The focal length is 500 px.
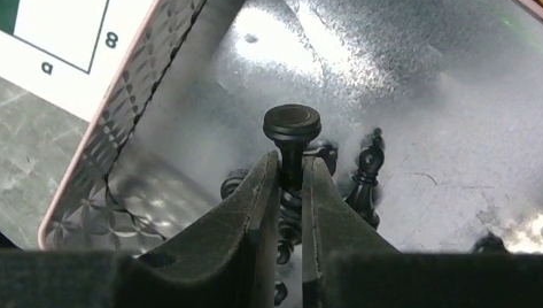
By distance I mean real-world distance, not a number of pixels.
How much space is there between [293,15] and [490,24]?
0.07 meters

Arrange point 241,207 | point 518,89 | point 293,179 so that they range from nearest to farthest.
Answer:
1. point 241,207
2. point 293,179
3. point 518,89

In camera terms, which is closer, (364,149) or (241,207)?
(241,207)

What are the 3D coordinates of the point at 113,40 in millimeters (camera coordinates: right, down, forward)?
(-64, -46, 204)

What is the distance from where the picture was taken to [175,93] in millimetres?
205

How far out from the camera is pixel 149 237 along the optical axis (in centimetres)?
23.3

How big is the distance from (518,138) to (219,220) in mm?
130

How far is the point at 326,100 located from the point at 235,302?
136mm

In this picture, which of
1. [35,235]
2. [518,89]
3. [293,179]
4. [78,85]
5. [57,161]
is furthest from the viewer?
[35,235]

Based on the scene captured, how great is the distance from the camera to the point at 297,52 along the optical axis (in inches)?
7.28

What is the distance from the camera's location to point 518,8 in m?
0.16

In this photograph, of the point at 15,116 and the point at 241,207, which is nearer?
the point at 241,207

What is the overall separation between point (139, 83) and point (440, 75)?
0.11 meters

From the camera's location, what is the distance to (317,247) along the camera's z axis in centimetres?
8.1

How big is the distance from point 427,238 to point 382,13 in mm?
94

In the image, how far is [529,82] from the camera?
0.549 feet

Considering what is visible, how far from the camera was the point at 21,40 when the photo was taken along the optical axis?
0.22 meters

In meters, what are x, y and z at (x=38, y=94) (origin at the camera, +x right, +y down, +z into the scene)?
(-0.102, -0.026, 0.225)

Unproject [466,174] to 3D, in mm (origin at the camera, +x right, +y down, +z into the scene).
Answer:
(75, 8, 188)

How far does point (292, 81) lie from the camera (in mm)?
190

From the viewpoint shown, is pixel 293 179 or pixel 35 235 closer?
pixel 293 179

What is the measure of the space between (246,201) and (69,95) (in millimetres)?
146

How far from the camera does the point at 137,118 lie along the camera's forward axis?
8.36 inches
